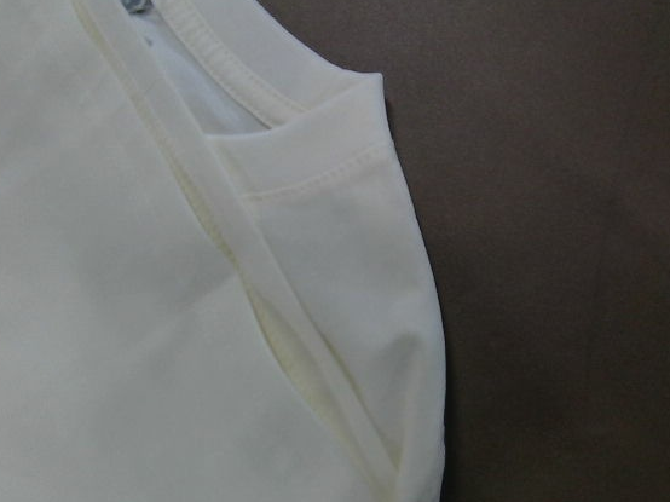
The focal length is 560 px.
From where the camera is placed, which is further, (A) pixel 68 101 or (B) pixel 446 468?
(A) pixel 68 101

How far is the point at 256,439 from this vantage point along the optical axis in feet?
0.569

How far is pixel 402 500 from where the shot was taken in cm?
15.5

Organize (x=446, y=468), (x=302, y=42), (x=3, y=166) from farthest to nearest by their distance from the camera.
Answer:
(x=3, y=166) > (x=302, y=42) > (x=446, y=468)

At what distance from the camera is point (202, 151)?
0.621 ft

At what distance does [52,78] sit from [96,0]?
32mm

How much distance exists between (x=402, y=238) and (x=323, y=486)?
0.256ft

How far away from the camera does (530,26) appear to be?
170 millimetres

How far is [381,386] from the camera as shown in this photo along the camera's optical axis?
0.164 m

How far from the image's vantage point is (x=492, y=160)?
0.168 metres

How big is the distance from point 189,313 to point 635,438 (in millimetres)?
137

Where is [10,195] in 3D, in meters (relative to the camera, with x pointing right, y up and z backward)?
(-0.118, 0.020, -0.206)

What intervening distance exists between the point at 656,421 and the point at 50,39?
23.6cm

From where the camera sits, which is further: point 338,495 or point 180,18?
point 180,18

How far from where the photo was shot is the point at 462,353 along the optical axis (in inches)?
6.42

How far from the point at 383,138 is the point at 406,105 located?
13mm

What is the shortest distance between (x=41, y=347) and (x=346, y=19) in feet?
0.498

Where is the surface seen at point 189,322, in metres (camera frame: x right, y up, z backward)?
(-0.047, -0.023, -0.183)

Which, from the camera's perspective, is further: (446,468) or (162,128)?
(162,128)

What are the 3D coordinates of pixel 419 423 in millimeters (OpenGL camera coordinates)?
(24, -50, -159)

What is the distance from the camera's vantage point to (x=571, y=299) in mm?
158

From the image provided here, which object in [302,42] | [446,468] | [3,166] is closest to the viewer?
[446,468]

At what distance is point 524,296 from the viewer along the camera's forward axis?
0.528ft
